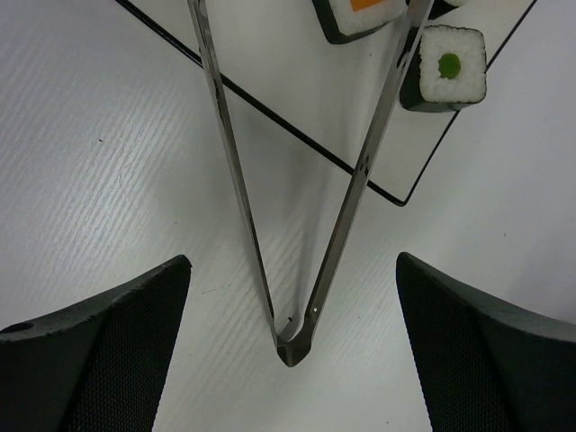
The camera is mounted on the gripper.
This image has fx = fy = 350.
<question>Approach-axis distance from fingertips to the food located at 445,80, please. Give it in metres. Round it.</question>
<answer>0.10 metres.</answer>
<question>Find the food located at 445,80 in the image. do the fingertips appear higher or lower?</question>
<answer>Lower.</answer>
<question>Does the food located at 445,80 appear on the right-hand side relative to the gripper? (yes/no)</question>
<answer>Yes.</answer>
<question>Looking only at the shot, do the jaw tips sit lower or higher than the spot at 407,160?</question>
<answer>Lower.</answer>
